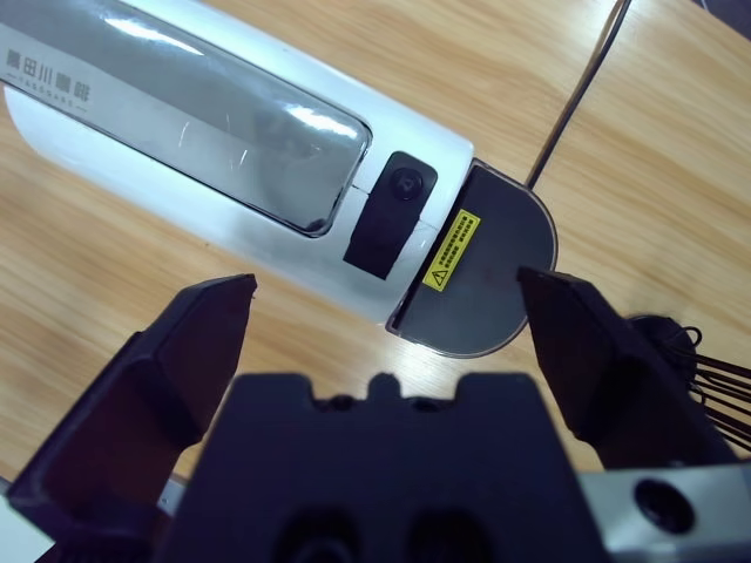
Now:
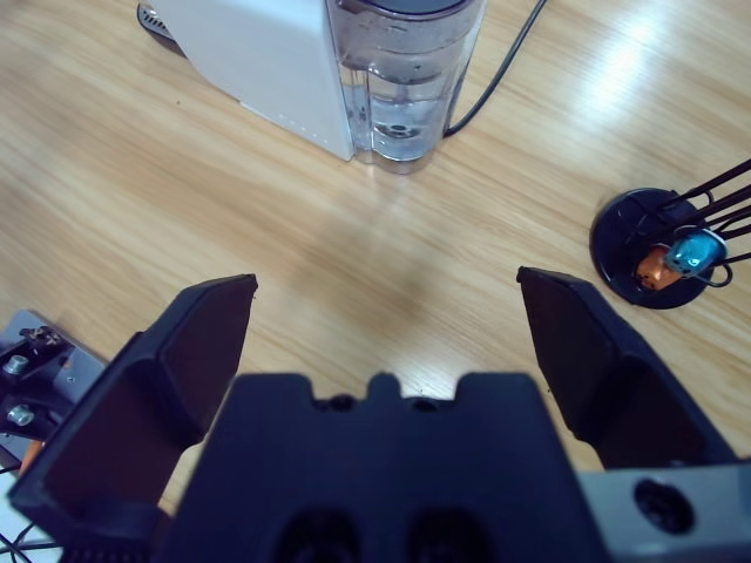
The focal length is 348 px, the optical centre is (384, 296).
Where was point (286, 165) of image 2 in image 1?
[320, 305]
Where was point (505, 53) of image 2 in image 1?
[524, 178]
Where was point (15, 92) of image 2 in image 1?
[25, 228]
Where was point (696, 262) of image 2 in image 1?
hidden
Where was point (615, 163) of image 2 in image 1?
[619, 289]
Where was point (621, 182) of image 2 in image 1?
[622, 306]
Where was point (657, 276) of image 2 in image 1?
hidden
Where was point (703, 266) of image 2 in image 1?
hidden
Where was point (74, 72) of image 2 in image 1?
[86, 208]
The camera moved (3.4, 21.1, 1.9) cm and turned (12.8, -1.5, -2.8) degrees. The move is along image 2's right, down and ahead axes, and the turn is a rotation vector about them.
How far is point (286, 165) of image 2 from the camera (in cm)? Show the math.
Match in image 1: (320, 305)
Lens distortion: small
Without the rotation = (320, 305) rotated by (-12.8, 1.5, 2.8) degrees = (325, 381)
Disparity in y = 381 − 165 = 216 px
Pixels from centre = 381 − 296 = 85 px
Depth = (focal length × move down − pixels from centre × move ahead) ÷ disparity = (348 × 21.1 − 85 × 1.9) ÷ 216 = (7342.8 − 161.5) ÷ 216 = 7181.3 ÷ 216 = 33.2 cm
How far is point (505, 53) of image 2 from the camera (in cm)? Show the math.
Match in image 1: (524, 178)
Lens distortion: small
Without the rotation = (524, 178) rotated by (-12.8, 1.5, 2.8) degrees = (532, 266)
Disparity in y = 266 − 53 = 213 px
Pixels from centre = 266 − 296 = -30 px
Depth = (focal length × move down − pixels from centre × move ahead) ÷ disparity = (348 × 21.1 − (-30) × 1.9) ÷ 213 = (7342.8 − (-57)) ÷ 213 = 7399.8 ÷ 213 = 34.7 cm
